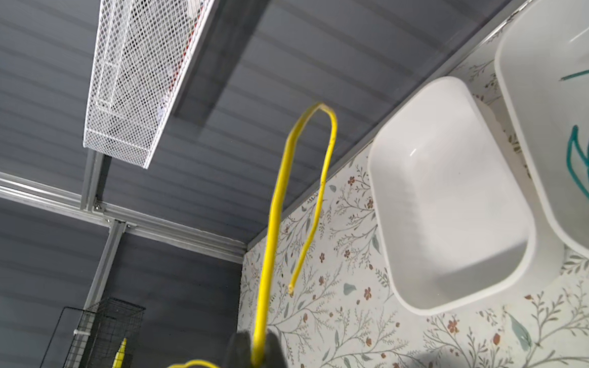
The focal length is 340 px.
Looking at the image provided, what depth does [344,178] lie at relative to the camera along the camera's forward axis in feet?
2.191

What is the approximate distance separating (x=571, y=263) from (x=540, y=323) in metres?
0.056

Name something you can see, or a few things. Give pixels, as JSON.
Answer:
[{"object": "yellow wire", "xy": [275, 204]}]

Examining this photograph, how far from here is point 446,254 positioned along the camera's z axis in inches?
17.19

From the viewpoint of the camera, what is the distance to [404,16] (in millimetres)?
489

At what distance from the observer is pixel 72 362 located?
0.716m

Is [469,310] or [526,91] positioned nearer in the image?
[526,91]

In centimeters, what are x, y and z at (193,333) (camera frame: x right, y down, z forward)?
(-27.4, 36.5, 90.2)

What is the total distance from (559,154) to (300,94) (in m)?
0.373

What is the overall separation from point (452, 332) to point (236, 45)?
45.5 cm

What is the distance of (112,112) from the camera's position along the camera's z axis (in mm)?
442

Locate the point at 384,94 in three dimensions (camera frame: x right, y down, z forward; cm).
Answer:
(15.1, -14.8, 60.3)

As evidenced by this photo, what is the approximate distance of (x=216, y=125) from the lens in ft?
2.152

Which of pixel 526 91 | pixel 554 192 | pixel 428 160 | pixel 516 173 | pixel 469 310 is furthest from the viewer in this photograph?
pixel 428 160

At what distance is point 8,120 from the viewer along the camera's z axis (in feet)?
2.085

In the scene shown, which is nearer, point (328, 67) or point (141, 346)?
point (328, 67)

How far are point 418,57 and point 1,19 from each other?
2.136 ft

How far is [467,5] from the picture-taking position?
18.93 inches
